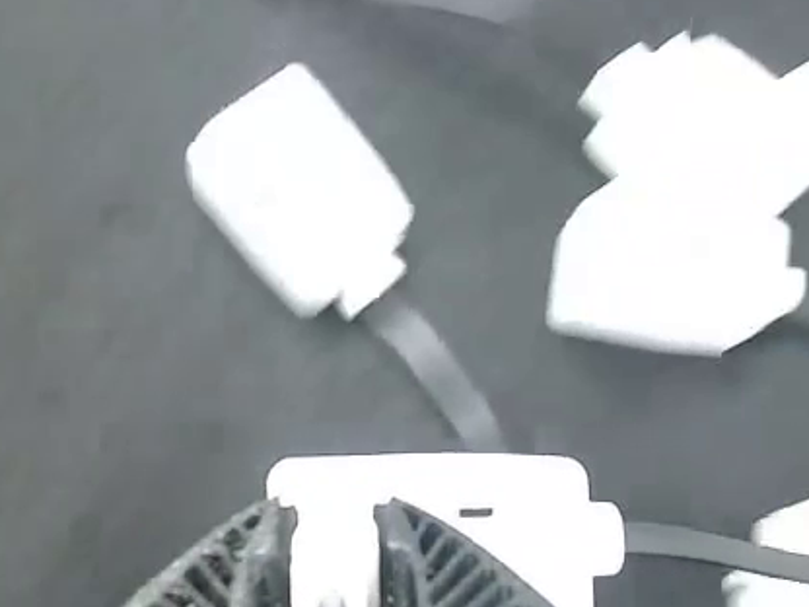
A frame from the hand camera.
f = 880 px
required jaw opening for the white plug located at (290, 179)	59 millimetres.
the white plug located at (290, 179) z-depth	214 millimetres.
